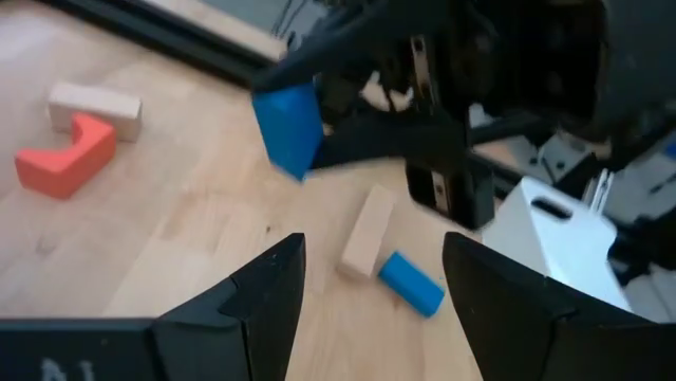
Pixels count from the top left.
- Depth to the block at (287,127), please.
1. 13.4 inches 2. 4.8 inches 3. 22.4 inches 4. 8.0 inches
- 2
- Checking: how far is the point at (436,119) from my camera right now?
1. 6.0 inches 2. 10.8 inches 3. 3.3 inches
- 1
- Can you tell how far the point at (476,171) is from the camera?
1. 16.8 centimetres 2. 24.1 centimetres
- 1
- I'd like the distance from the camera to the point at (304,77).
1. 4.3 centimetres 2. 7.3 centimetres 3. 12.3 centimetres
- 3
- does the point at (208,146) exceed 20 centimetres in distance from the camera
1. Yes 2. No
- 1
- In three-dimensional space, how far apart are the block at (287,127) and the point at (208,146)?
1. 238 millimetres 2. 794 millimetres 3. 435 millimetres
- 1
